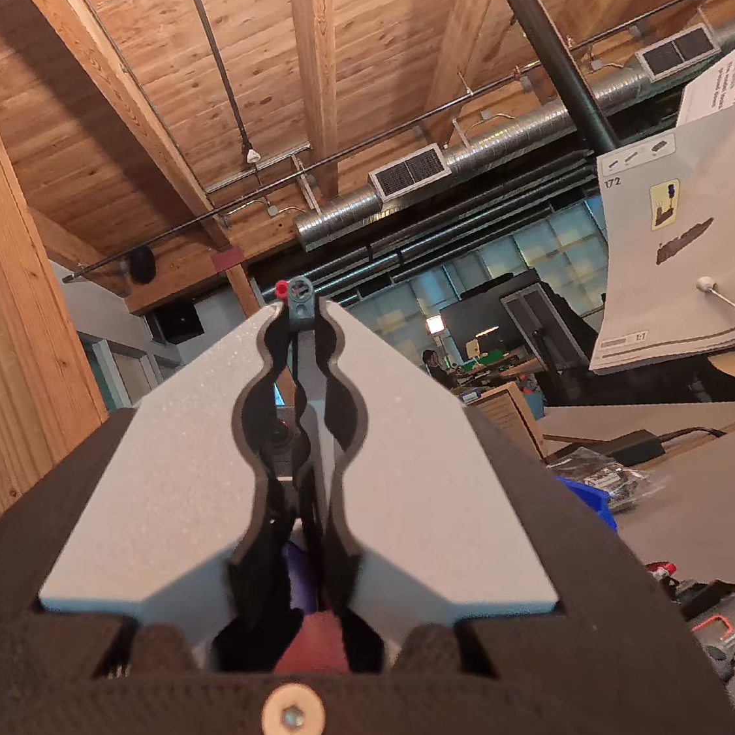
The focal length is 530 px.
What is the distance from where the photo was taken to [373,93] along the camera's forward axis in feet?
15.124

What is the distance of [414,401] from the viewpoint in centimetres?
9.8

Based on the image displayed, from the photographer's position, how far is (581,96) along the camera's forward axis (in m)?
1.058

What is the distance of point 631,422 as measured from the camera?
3.339 ft

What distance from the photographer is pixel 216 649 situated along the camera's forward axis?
0.588 ft

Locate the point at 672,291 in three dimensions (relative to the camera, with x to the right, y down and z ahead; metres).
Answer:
(0.217, -0.057, 0.416)

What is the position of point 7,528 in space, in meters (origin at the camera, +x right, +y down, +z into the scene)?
(-0.049, 0.022, 0.066)

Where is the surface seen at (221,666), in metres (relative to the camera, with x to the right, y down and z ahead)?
(-0.052, 0.102, 0.178)

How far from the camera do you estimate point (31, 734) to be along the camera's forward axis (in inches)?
1.78

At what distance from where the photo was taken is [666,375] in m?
2.596

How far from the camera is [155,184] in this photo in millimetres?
4324

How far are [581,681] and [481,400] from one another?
958mm

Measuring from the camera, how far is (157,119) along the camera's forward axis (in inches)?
140.87
